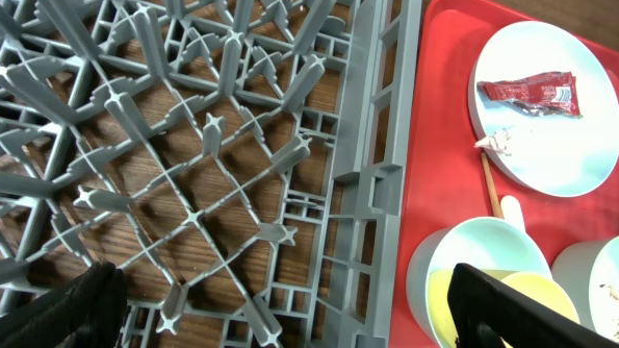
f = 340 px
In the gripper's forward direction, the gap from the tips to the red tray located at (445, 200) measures 0.196 metres.
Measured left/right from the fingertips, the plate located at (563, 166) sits 0.289 metres to the right.
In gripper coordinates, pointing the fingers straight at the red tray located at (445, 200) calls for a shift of 0.147 metres to the right and 0.099 metres down.
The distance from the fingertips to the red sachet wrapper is 0.374 metres.
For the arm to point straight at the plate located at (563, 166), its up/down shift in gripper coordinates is 0.086 metres down.
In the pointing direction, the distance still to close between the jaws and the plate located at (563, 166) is 0.242 metres.
